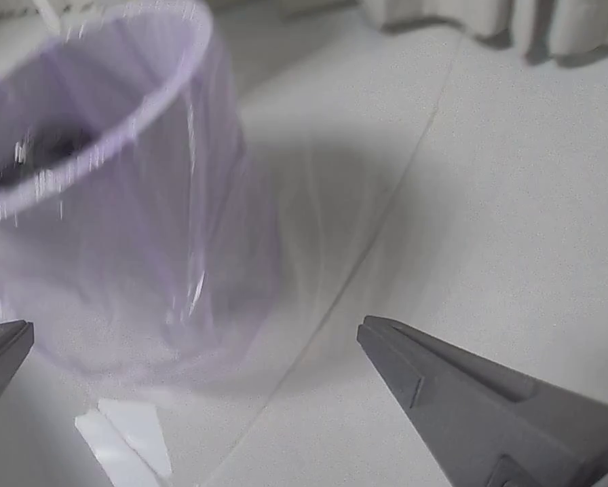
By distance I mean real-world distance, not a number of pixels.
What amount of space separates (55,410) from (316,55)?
0.62 metres

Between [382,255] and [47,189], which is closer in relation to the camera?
[47,189]

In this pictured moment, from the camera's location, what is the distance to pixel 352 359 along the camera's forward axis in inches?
12.55

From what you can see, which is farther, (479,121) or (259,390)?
(479,121)

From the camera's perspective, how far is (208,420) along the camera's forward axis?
298 mm

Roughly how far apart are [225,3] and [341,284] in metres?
0.70

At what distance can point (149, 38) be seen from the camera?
0.23 metres

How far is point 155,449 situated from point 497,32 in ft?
2.19

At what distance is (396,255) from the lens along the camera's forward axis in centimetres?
36.2

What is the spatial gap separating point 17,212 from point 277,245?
0.932 feet

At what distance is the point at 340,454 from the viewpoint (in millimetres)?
279

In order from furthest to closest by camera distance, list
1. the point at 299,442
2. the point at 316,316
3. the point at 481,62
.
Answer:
the point at 481,62 > the point at 316,316 > the point at 299,442

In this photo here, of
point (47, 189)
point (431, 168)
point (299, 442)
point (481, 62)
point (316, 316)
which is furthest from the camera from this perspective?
point (481, 62)

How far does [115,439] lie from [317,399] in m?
0.18

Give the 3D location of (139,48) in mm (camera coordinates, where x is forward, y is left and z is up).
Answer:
(237, 130, 159)

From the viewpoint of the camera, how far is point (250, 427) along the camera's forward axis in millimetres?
294

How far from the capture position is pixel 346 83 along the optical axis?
49.8 centimetres

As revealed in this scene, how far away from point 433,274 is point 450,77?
0.30 metres

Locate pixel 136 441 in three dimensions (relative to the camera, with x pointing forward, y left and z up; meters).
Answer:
(0.285, 0.136, -0.188)

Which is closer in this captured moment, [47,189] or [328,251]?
[47,189]

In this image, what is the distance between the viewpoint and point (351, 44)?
1.801 feet

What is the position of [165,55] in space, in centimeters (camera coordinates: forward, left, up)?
(23.4, 10.4, 14.7)

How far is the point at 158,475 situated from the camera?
10.67 inches
